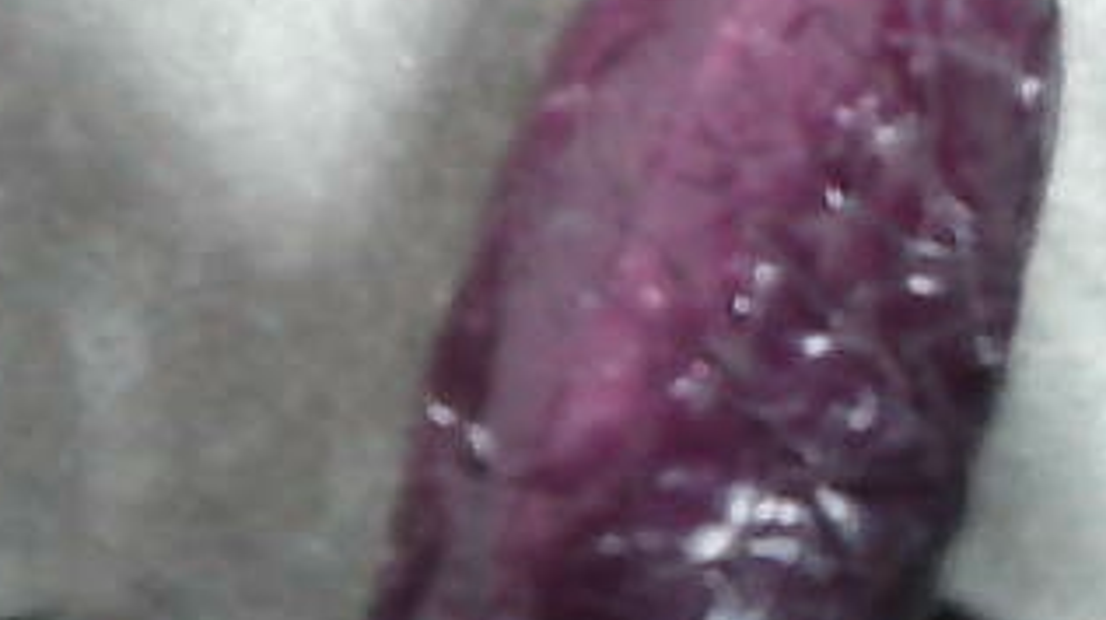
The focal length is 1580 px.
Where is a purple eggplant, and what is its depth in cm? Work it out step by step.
Location: (719, 362)
Edge pixels: (410, 468), (910, 618)
Apparent size = sqrt((910 - 410)^2 + (618 - 468)^2) = 522 px
True size ≈ 3.8 cm
Distance = focal length * true size / apparent size = 1580 * 3.8 / 522 = 11.5 cm
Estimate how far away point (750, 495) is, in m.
0.107
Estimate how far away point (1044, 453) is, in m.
0.147
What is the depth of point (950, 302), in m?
0.112
